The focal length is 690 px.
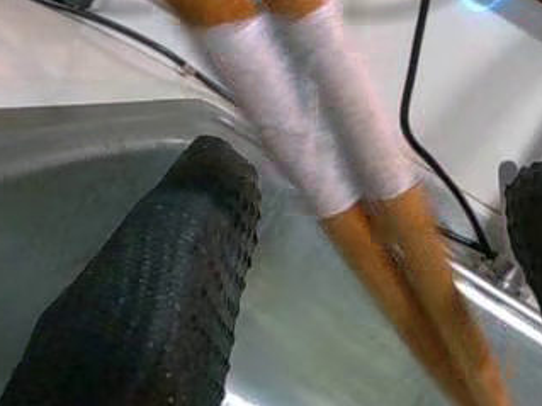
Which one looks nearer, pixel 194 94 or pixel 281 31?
pixel 281 31

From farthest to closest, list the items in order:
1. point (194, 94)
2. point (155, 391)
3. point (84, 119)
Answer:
point (194, 94) > point (84, 119) > point (155, 391)

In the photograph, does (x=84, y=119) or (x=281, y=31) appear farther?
(x=84, y=119)

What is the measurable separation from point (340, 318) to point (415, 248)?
1.322 feet

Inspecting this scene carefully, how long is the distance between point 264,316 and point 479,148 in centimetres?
22.2

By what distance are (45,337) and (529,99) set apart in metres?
0.526

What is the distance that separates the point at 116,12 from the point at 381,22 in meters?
0.230

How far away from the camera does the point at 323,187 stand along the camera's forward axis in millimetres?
84

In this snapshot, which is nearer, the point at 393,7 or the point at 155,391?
the point at 155,391

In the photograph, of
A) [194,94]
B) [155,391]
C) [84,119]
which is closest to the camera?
[155,391]

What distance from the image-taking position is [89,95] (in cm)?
40.2

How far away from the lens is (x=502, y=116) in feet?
1.766

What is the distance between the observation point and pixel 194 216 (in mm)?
83

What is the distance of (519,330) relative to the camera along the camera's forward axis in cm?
46.5

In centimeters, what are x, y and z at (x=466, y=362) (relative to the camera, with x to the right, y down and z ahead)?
(3.0, 2.4, 10.4)

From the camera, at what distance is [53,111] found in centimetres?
35.2

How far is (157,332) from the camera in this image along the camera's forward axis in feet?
0.213

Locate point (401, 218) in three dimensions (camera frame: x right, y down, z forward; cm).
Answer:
(1.7, 0.2, 8.9)

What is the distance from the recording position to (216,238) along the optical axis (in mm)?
83

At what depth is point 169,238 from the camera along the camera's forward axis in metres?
0.076

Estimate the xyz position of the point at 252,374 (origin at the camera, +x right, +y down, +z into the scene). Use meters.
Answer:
(-0.011, 0.120, 0.501)
